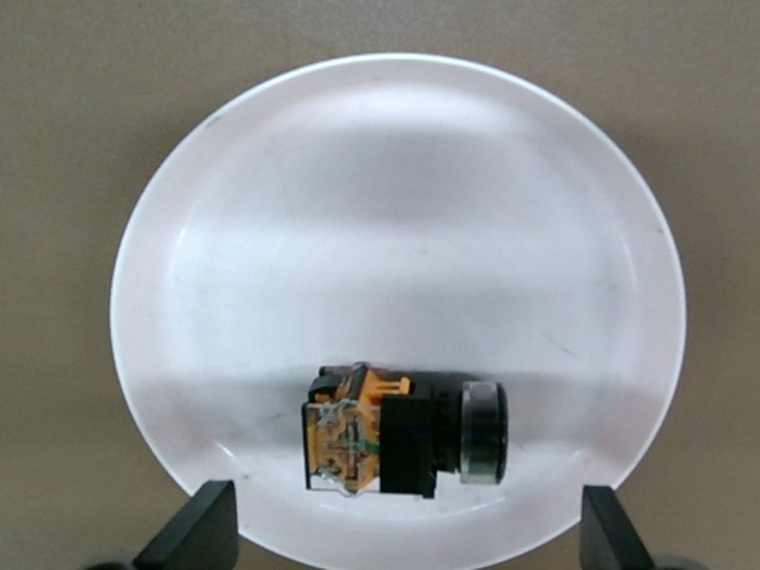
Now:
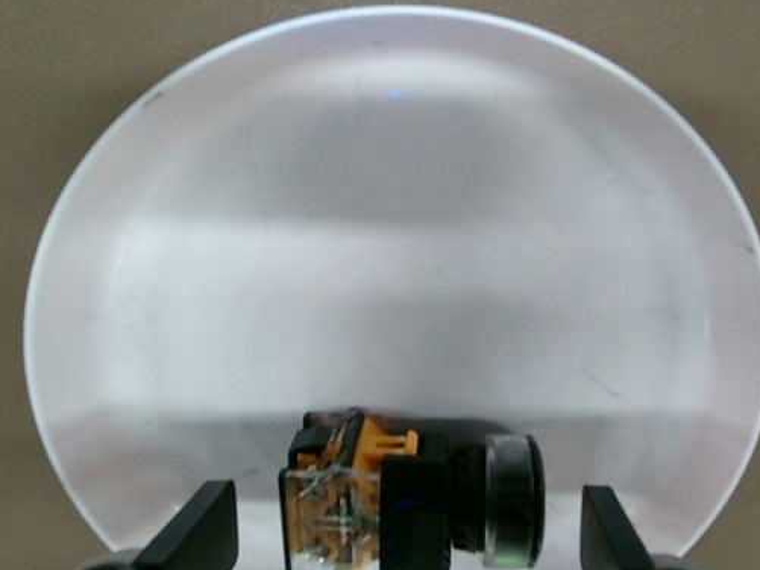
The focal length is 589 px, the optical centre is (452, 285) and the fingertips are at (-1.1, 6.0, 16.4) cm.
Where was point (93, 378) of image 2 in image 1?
[158, 336]
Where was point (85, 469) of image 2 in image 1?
[153, 409]
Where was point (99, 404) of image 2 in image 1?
[162, 357]
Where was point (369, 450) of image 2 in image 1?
[371, 392]
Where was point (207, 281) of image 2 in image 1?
[244, 260]
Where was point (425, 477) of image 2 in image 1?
[414, 412]
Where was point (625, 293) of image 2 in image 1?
[572, 269]
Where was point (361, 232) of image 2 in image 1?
[365, 223]
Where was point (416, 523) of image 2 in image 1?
[407, 448]
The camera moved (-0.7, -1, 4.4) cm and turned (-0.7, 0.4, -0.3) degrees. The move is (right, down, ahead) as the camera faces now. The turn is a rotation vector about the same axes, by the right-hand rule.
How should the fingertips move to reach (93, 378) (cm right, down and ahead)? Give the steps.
In image 1: (158, 336)
Lens distortion: small
Without the rotation = (158, 336) rotated by (0.7, -0.4, 0.3) degrees = (153, 327)
Parallax in x = 153 - 93 = 60 px
Pixels from centre = 153 - 452 = -299 px
Depth = (focal length * move right - pixels from centre * move ahead) / parallax = (589 * (-0.7) - (-299) * 4.4) / 60 = (-412.3 - (-1315.6)) / 60 = 903.3 / 60 = 15.1 cm
Right of the camera = (x - centre x) * depth / focal length = (93 - 452) * 15.1 / 589 = -9.2 cm
Down from the camera = (y - centre y) * depth / focal length = (378 - 285) * 15.1 / 589 = 2.4 cm
From the fingertips = (right, down, depth) - fingertips = (-9.2, 2.4, 15.1) - (-1.1, 6.0, 16.4) = (-8.1, -3.6, -1.3) cm
Between the fingers? no
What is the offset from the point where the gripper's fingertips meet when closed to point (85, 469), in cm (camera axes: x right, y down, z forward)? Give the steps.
In image 1: (153, 409)
Lens distortion: small
Without the rotation = (153, 409) rotated by (0.7, -0.4, 0.3) degrees = (148, 400)
Parallax in y = 400 - 469 = -69 px
Pixels from centre = 400 - 285 = 115 px
Depth = (focal length * move down - pixels from centre * move ahead) / parallax = (589 * (-1) - 115 * 4.4) / (-69) = (-589 - 506) / (-69) = -1095 / (-69) = 15.9 cm
Right of the camera = (x - centre x) * depth / focal length = (85 - 452) * 15.9 / 589 = -9.9 cm
Down from the camera = (y - centre y) * depth / focal length = (469 - 285) * 15.9 / 589 = 5.0 cm
From the fingertips = (right, down, depth) - fingertips = (-9.9, 5.0, 15.9) - (-1.1, 6.0, 16.4) = (-8.8, -1.0, -0.5) cm
Between the fingers? no
